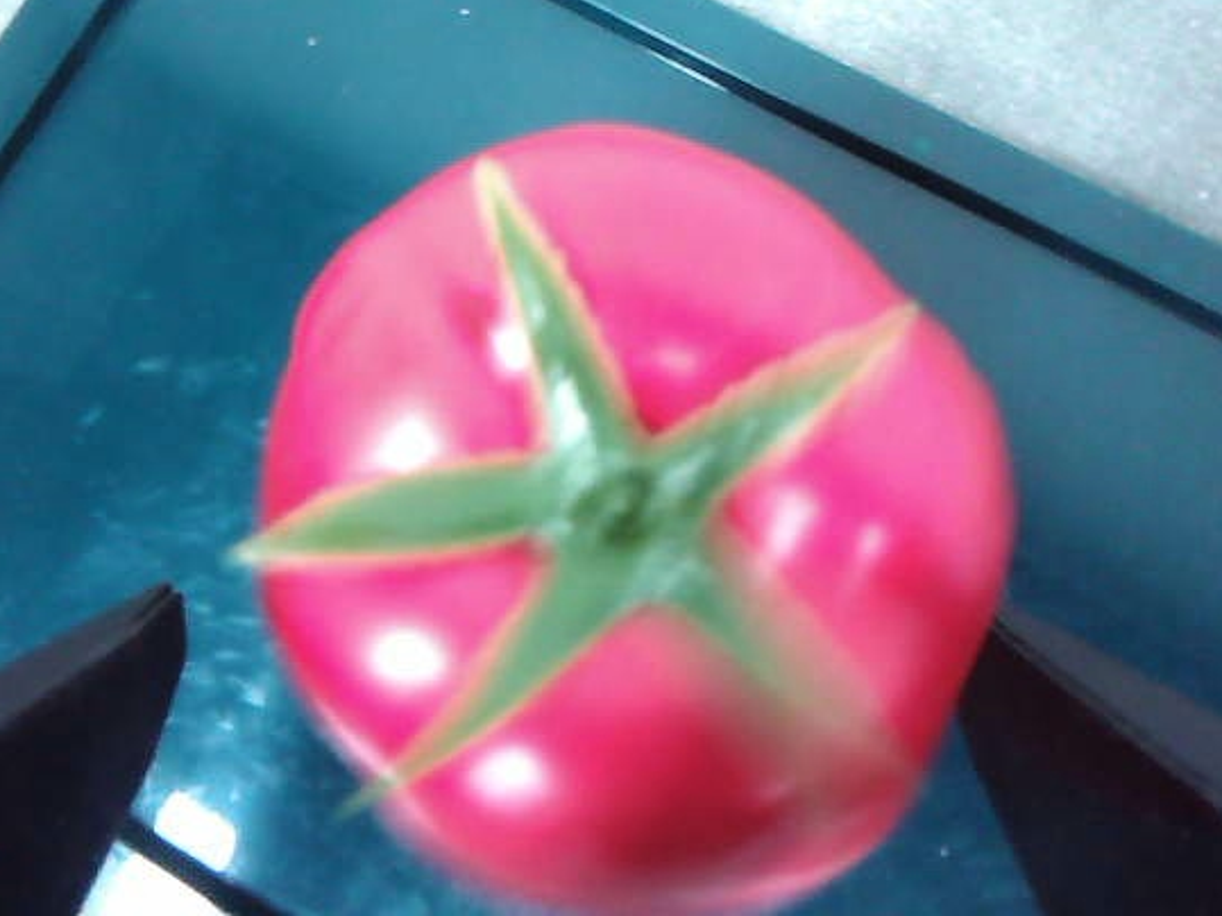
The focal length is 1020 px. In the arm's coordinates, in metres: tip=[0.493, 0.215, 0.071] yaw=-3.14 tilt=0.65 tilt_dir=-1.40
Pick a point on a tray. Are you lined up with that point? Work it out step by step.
Tray: at (46, 284)
Going straight down, the gripper lands at: (568, 614)
Gap right in the image ≈ -0.084 m
Gap up in the image ≈ 0.050 m
Image right, in the arm's axes = (cos(yaw), sin(yaw)) = (cos(-3.14), sin(-3.14)) = (-1.000, -0.002)
Image up, in the arm's axes = (-sin(yaw), cos(yaw)) = (0.002, -1.000)
Move = gap right × image right + gap up × image up = -0.084 × (-1.000, -0.002) + 0.050 × (0.002, -1.000) = (0.084, -0.050) m
Goal = tip + move = (0.493, 0.215) + (0.084, -0.050) = (0.577, 0.165) m
Distance to move = √(0.084² + (-0.050)²) = 0.098 m
Lined up (within 0.02 m)? 0.098 ≥ 0.02, so no
